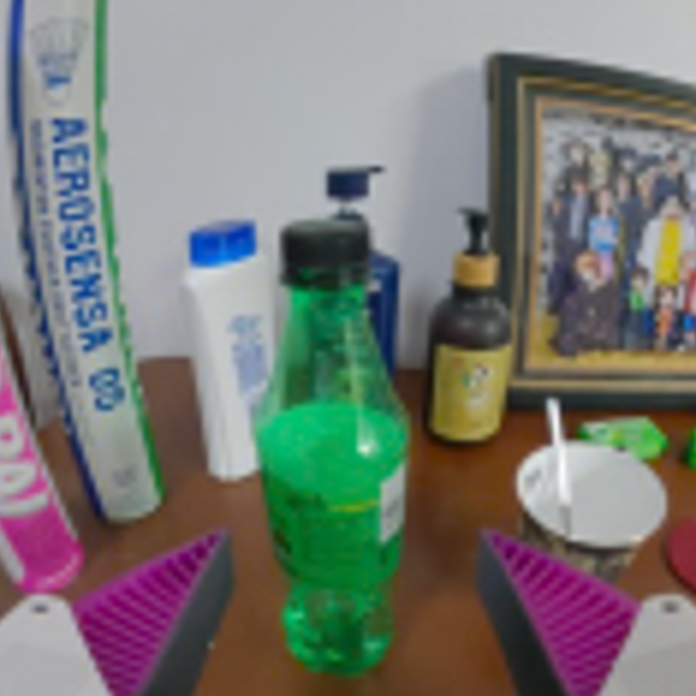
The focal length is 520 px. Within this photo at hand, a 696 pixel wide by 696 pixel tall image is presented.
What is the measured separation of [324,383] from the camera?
192 millimetres

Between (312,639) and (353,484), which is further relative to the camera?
(312,639)

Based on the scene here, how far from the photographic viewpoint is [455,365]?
422 mm

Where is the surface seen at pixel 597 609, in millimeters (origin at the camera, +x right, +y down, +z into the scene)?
(58, 61, 100)

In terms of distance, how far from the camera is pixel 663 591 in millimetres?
290

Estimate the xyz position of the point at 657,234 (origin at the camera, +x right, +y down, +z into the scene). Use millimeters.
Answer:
(314, -115, 454)

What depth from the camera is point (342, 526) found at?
0.650 feet

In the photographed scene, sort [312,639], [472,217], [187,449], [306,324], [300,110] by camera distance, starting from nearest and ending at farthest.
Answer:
[306,324]
[312,639]
[472,217]
[187,449]
[300,110]

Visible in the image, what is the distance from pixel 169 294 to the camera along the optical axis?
1.957ft

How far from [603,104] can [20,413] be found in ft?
1.80

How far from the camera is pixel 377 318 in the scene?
1.323 ft

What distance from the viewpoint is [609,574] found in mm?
251

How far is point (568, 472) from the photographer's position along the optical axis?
1.022 feet

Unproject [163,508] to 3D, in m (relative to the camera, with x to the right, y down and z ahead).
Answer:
(-0.151, 0.131, 0.393)

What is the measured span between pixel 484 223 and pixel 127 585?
0.37 meters

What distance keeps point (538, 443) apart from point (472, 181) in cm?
27.4

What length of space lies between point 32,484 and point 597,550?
333 millimetres

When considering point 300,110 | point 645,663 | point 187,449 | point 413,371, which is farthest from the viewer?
point 413,371

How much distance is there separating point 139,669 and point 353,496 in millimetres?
119

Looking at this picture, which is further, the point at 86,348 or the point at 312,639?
the point at 86,348

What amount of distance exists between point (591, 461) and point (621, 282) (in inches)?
9.66

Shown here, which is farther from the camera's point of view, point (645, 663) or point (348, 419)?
point (348, 419)

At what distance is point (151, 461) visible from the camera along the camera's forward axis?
1.237 feet
